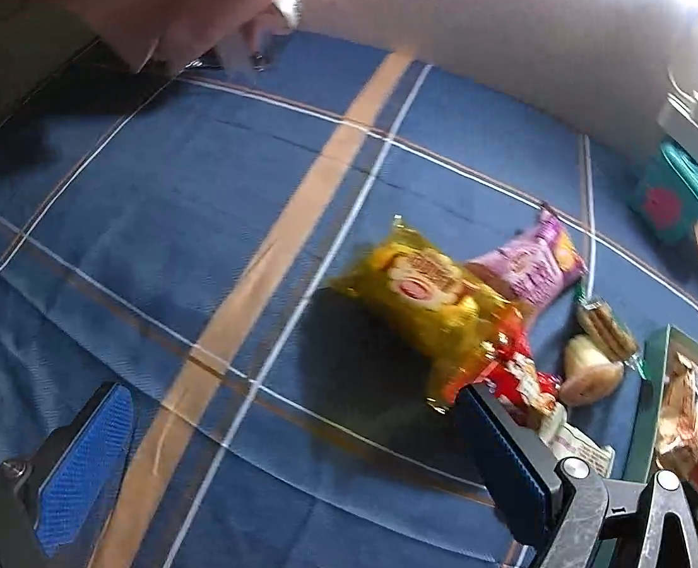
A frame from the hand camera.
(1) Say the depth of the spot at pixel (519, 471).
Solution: 7.4 cm.
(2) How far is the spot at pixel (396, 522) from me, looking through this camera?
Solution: 18.9 cm.
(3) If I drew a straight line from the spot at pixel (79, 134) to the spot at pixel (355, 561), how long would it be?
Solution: 41.9 cm.
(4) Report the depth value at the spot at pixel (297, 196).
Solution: 27.8 cm.
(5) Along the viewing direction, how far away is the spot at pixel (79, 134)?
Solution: 29.1 cm.
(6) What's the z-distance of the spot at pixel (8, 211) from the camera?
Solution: 24.4 cm.
